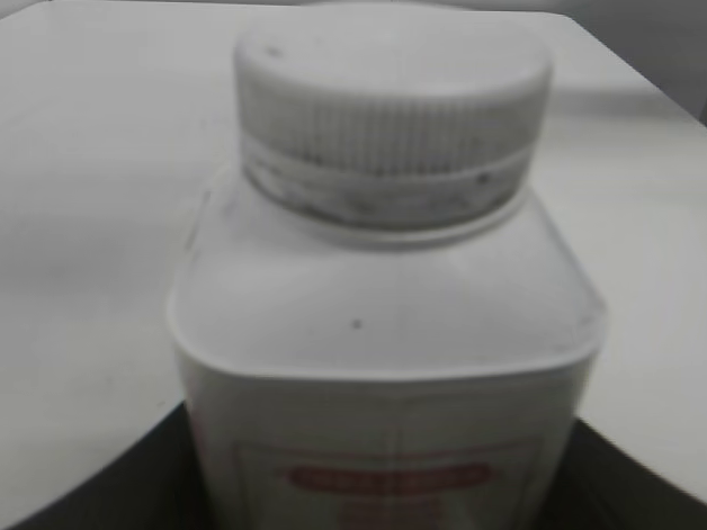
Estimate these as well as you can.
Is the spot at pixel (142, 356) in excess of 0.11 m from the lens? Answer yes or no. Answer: Yes.
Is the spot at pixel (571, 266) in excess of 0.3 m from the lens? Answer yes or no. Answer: No.
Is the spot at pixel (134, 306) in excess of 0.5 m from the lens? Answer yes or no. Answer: No.
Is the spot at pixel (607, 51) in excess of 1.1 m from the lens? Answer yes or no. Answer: No.
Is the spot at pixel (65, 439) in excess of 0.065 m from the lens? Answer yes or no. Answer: Yes.
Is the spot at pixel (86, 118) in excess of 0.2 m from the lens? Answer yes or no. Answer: Yes.
